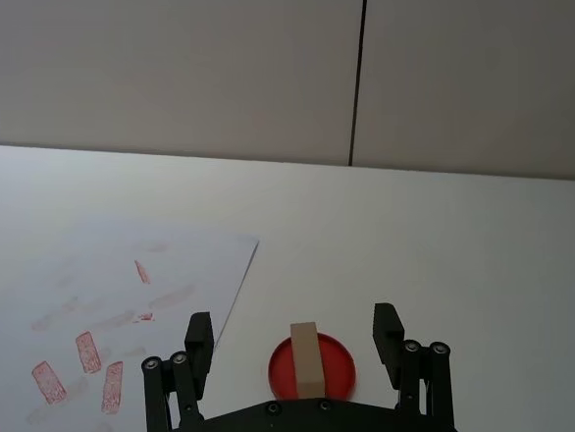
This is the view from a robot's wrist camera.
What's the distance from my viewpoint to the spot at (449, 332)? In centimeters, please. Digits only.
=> 31.7
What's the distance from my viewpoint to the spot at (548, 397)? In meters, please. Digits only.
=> 0.275
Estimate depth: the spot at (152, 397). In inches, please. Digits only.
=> 5.1
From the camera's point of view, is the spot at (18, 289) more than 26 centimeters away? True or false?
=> true
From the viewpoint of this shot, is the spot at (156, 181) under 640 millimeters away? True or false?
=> true
